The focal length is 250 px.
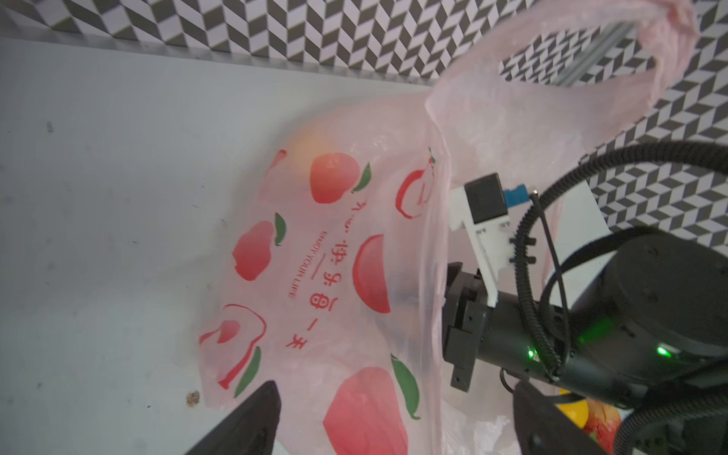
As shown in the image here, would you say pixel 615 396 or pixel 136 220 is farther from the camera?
pixel 136 220

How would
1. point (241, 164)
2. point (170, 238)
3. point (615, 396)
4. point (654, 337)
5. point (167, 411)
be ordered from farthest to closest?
point (241, 164) → point (170, 238) → point (167, 411) → point (615, 396) → point (654, 337)

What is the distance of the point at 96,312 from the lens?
226 millimetres

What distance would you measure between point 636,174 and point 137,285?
0.900 meters

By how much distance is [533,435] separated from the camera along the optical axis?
7.7cm

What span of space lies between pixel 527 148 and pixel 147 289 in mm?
366

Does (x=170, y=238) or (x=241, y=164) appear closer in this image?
(x=170, y=238)

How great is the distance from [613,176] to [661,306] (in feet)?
2.180

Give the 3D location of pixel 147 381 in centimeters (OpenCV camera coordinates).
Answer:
(-20.3, 12.0, 22.4)

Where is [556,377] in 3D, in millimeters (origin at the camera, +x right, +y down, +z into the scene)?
(126, 93, 178)

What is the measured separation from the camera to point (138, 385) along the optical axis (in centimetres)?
22.1

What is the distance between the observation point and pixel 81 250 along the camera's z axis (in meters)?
0.239

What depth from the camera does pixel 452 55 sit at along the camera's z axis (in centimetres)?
48.1

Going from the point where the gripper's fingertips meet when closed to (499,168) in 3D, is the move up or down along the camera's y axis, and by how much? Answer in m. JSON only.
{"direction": "up", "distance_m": 0.105}

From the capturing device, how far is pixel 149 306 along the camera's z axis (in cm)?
24.1

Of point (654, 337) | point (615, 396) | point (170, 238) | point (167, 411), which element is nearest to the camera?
point (654, 337)

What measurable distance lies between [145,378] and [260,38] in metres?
0.406

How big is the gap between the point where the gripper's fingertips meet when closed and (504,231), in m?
0.139

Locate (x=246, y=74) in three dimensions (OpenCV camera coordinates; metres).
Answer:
(-0.194, -0.224, 0.377)

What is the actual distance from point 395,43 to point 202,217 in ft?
1.282

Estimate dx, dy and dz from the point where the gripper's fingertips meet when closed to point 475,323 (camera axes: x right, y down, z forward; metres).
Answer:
(0.070, 0.006, 0.085)

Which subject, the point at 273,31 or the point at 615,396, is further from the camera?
the point at 273,31

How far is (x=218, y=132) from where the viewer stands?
1.074 feet

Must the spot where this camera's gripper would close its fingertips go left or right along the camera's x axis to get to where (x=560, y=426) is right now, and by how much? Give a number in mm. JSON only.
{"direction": "right", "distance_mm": 51}

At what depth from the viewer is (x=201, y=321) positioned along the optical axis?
252 mm

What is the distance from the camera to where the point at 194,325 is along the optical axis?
0.249 m

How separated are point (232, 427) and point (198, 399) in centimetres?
22.7
